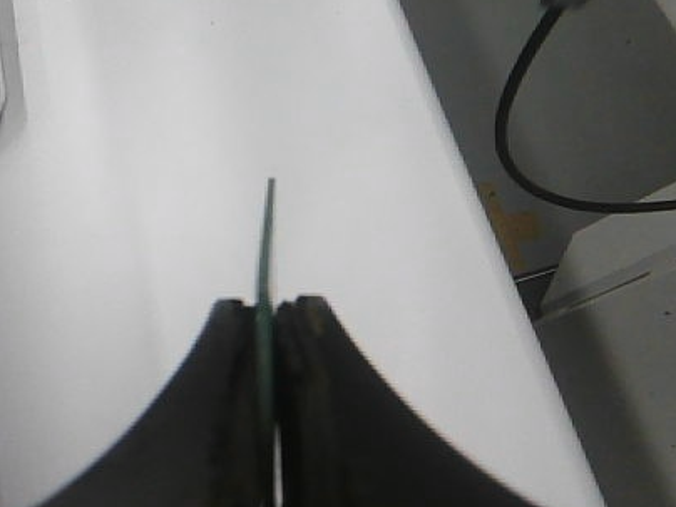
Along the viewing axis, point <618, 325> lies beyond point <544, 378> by 43.0 centimetres.
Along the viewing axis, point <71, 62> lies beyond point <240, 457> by 27.3 centimetres.
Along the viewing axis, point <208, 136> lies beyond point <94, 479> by 27.4 centimetres.
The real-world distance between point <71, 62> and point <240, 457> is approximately 31.2 centimetres.
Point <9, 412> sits 30.0 centimetres from the camera.
